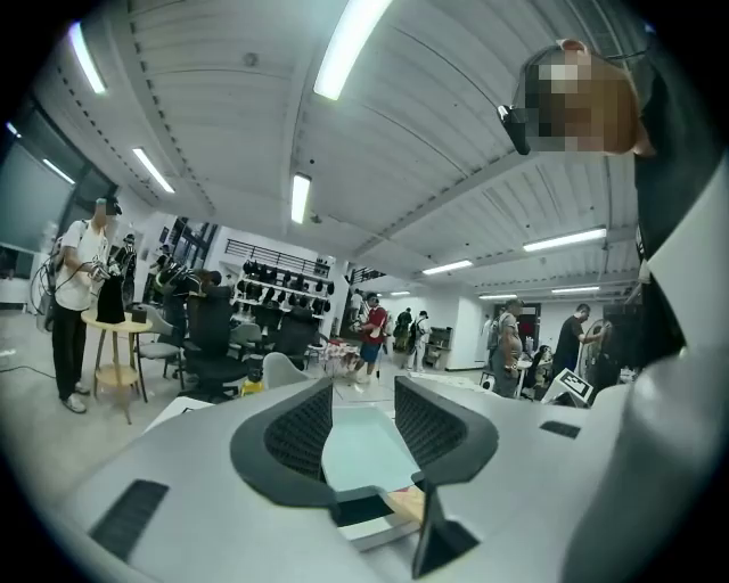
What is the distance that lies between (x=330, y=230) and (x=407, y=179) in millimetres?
2170

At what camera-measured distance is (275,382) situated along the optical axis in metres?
0.924

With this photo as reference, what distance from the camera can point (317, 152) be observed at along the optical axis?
1.639 metres

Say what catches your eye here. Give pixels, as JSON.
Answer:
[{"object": "pan", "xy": [365, 449]}]

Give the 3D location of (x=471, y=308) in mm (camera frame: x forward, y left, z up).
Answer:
(4738, -3277, -375)

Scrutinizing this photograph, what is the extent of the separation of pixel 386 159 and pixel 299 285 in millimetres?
2784

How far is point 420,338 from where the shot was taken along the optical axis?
13.344 ft

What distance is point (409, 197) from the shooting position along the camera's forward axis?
2.197 meters

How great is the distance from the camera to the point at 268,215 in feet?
10.425

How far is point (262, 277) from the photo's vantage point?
10.458ft

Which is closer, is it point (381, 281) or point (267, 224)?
point (267, 224)

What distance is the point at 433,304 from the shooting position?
5.292 meters

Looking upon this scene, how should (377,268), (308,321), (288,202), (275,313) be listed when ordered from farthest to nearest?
1. (377,268)
2. (275,313)
3. (288,202)
4. (308,321)

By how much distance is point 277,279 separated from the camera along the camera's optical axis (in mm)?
3337

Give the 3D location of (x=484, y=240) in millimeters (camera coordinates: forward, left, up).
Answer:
(2704, -2231, 1015)

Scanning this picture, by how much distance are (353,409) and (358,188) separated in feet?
8.489

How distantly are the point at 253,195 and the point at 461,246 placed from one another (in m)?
4.087

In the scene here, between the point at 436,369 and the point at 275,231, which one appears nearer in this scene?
the point at 275,231
